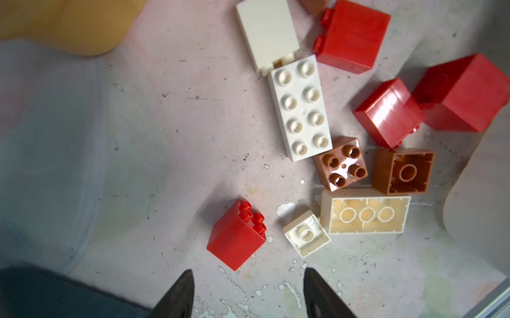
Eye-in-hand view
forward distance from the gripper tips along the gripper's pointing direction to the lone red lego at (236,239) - 4 cm
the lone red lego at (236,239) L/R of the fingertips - left
